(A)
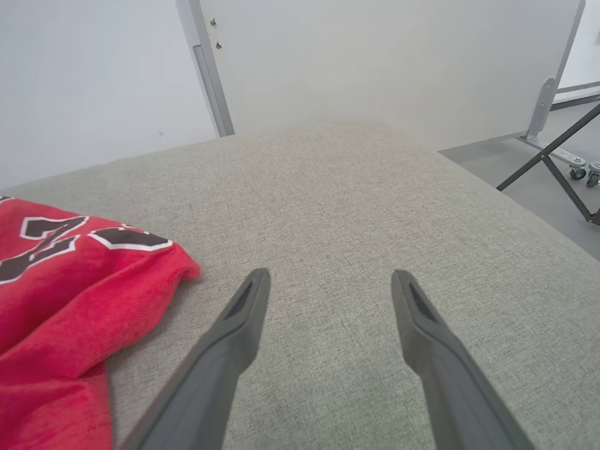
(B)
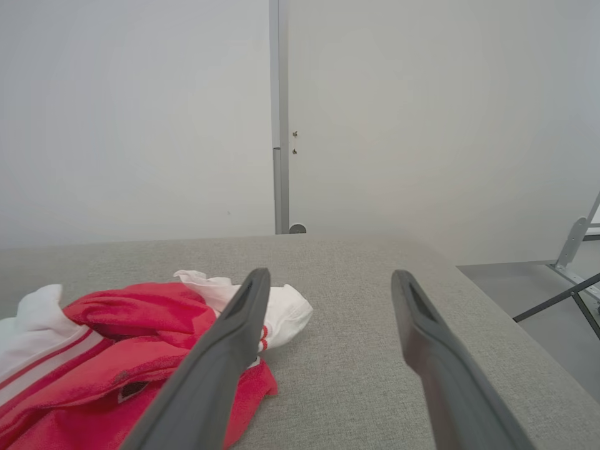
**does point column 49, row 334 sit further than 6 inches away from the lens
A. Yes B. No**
A

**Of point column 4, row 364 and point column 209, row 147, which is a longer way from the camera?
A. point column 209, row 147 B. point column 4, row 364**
A

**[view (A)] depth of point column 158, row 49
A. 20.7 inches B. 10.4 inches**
A

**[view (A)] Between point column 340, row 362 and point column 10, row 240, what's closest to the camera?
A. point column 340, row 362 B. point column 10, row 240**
A

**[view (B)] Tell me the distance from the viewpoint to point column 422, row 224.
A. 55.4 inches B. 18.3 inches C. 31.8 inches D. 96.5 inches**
C

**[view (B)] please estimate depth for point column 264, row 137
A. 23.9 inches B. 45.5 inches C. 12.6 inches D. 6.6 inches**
A

